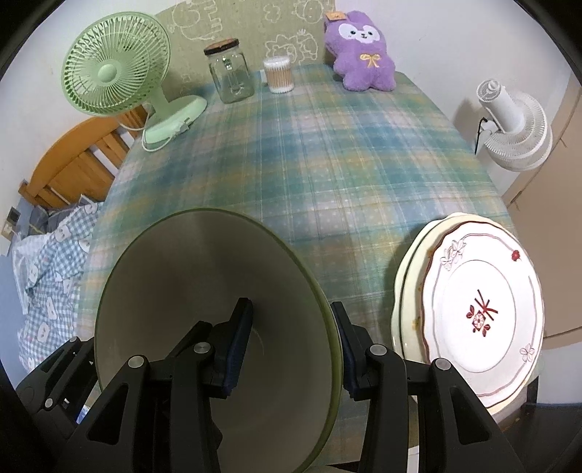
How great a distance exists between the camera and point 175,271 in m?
0.114

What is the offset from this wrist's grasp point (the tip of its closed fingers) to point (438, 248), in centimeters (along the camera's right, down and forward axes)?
(12.5, -3.7, 3.1)

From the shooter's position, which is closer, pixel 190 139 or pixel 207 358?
pixel 207 358

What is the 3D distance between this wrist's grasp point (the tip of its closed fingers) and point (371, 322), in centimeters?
10.8

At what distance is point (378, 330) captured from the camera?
0.192 meters

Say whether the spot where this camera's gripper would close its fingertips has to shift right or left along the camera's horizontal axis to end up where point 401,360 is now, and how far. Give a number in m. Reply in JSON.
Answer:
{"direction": "right", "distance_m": 0.038}

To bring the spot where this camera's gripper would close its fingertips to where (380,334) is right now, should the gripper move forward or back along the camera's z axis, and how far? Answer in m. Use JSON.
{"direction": "forward", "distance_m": 0.061}

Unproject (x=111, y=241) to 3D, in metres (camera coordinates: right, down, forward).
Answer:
(-0.296, -0.013, 0.286)

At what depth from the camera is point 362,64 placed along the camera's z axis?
0.312 m

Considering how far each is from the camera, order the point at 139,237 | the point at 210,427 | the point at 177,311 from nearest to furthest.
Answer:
the point at 210,427 < the point at 139,237 < the point at 177,311

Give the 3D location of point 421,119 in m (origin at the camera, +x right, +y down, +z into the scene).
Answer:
(0.241, -0.237, 0.308)

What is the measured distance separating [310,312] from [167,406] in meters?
0.070

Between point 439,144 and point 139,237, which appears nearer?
point 139,237

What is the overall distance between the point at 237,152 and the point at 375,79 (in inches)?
12.69

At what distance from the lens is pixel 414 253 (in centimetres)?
17.8

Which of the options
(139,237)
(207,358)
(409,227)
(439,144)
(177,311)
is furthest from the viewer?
(439,144)

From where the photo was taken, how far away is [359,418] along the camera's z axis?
0.522 ft

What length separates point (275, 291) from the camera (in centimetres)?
9.9

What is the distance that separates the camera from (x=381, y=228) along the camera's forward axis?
0.767 feet

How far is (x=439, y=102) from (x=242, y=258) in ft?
2.611

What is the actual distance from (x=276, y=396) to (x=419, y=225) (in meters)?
0.228

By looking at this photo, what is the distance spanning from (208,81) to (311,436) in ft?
2.202

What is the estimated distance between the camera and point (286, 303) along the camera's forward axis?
0.314 feet

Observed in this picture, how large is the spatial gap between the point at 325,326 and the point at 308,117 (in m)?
0.365

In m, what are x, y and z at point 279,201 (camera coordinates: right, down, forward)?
(-0.013, -0.057, 0.266)

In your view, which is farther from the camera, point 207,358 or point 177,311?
point 177,311

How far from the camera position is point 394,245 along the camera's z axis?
0.733 feet
